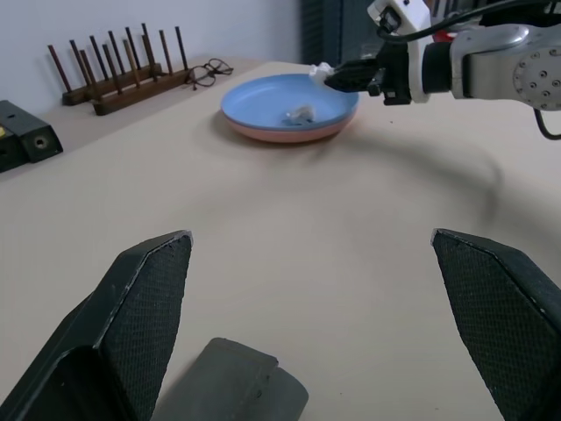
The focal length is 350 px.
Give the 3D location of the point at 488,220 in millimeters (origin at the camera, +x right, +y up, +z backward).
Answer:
(184, -6, -301)

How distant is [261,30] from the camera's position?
96.8cm

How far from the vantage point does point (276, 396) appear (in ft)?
0.554

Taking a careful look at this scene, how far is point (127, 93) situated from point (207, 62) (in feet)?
0.833

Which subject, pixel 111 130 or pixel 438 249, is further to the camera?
pixel 111 130

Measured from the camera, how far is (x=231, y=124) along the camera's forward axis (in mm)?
440

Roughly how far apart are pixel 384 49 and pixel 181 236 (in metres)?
0.336

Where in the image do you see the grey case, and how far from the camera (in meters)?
[232, 387], 0.162 meters

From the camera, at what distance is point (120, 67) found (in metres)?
0.646

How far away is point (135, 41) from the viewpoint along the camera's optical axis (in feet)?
2.212

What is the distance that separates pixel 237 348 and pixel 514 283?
145 millimetres

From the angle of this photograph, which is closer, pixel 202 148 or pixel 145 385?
pixel 145 385

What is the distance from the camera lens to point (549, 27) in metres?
0.287

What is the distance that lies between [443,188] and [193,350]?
0.909 ft

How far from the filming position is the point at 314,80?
0.406 metres

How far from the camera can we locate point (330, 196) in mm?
342

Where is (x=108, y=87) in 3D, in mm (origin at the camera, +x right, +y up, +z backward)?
(-312, 231, -620)

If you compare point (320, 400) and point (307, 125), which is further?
point (307, 125)
